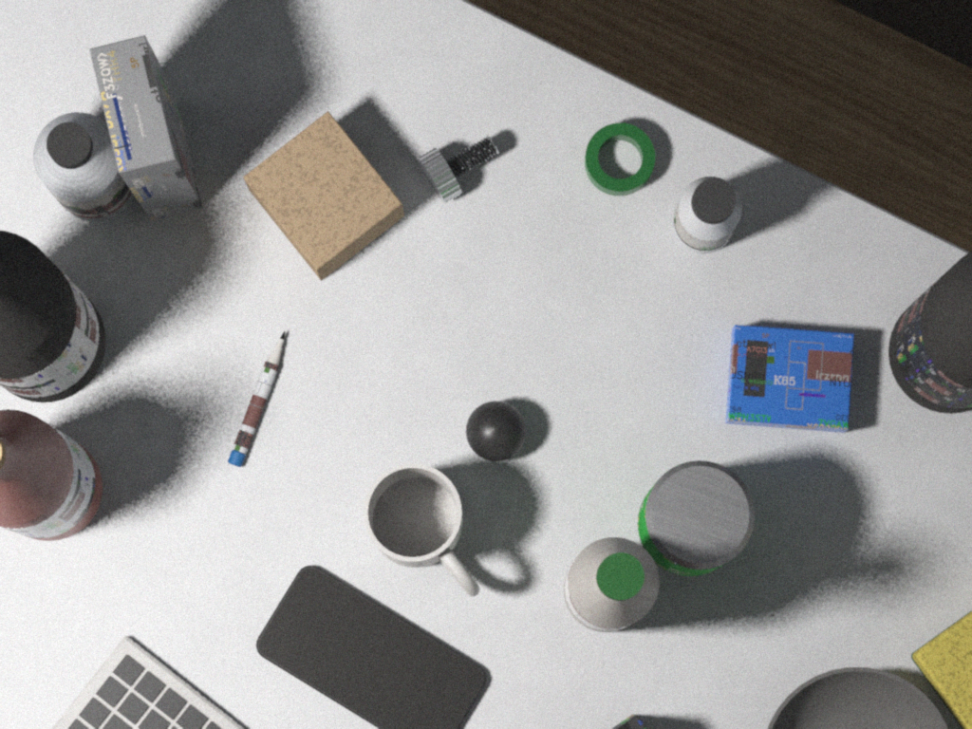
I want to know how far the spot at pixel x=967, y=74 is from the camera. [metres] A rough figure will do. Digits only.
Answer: 3.0
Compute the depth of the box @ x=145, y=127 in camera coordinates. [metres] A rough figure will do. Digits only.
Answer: 1.9
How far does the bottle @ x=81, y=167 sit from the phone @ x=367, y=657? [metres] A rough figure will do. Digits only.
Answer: 0.4
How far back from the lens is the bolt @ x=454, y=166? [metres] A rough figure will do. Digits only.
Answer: 2.1
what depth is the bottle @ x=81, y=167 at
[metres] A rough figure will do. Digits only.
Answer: 2.0
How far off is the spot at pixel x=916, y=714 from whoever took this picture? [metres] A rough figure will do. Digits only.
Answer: 2.1
